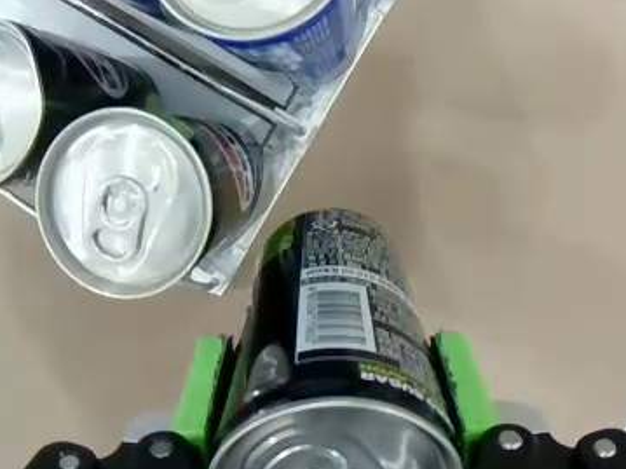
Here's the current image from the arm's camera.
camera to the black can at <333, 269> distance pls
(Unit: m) Around 0.155 metres.
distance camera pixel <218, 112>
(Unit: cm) The camera is 28.1 centimetres from pixel <218, 112>.
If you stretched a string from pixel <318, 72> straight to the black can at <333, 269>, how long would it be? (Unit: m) Roughly 0.102 metres.
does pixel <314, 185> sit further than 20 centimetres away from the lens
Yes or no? Yes.
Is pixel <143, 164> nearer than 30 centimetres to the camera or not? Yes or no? Yes.
